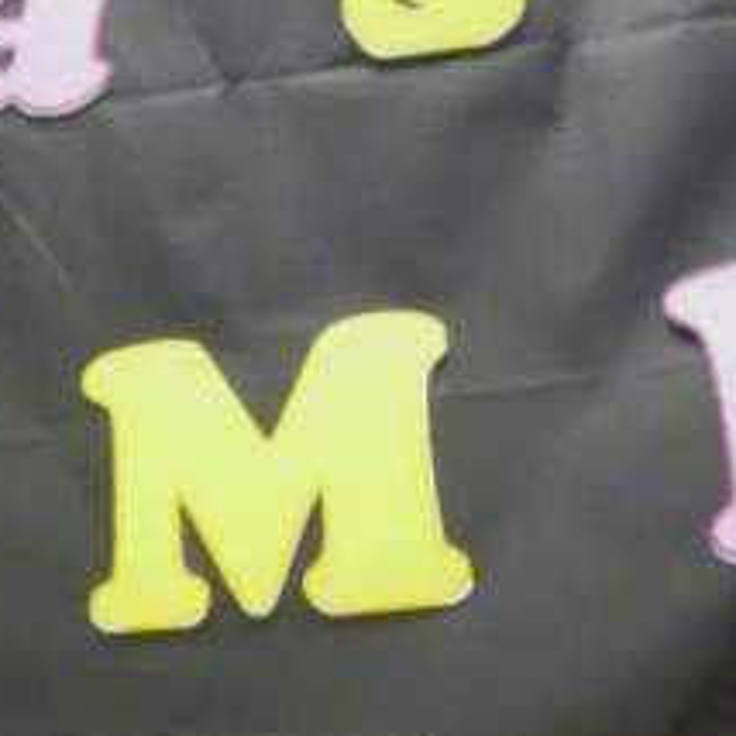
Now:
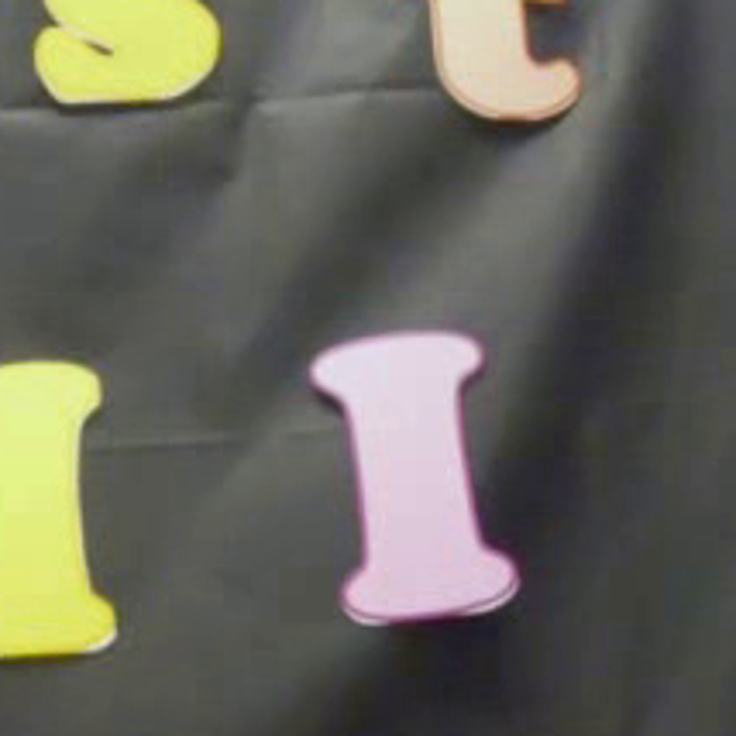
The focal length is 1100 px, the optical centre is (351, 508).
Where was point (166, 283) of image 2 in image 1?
[506, 227]
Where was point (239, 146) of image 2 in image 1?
[562, 87]
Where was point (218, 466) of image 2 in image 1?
[573, 407]
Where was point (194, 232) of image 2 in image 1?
[528, 175]
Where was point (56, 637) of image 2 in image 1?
[411, 591]
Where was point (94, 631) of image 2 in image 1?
[450, 583]
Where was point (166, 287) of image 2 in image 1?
[507, 231]
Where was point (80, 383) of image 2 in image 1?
[426, 332]
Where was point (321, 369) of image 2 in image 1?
[673, 301]
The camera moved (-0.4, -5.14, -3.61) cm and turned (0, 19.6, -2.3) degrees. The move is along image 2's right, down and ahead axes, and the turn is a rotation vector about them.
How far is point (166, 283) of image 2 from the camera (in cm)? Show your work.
In image 1: (506, 227)
Lens distortion: too large to triangulate
Estimated depth ≈ 97.2 cm
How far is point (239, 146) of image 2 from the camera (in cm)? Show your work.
In image 1: (562, 87)
Lens distortion: too large to triangulate
Estimated depth ≈ 99.4 cm
